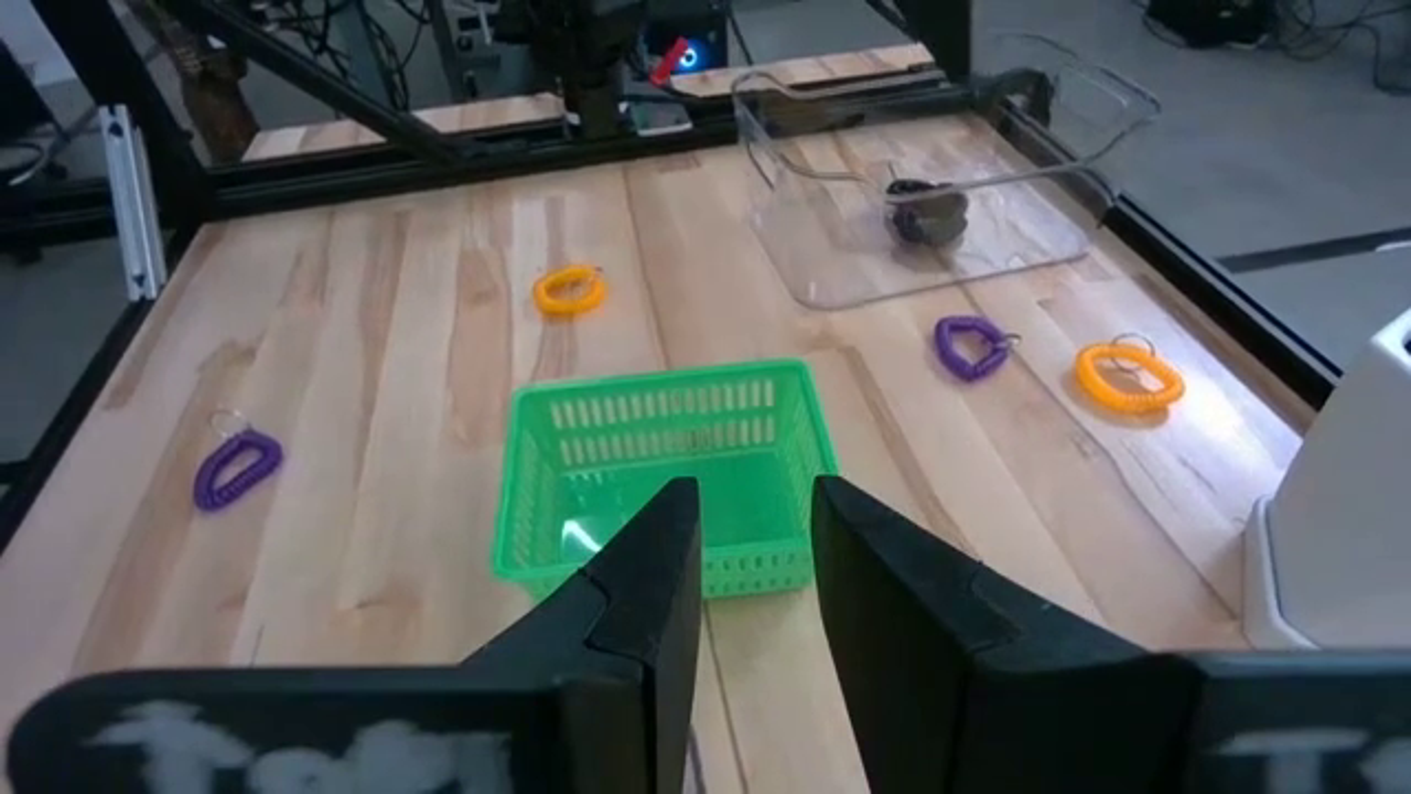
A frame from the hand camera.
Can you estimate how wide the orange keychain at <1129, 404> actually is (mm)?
56
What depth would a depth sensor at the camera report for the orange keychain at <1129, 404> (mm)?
406
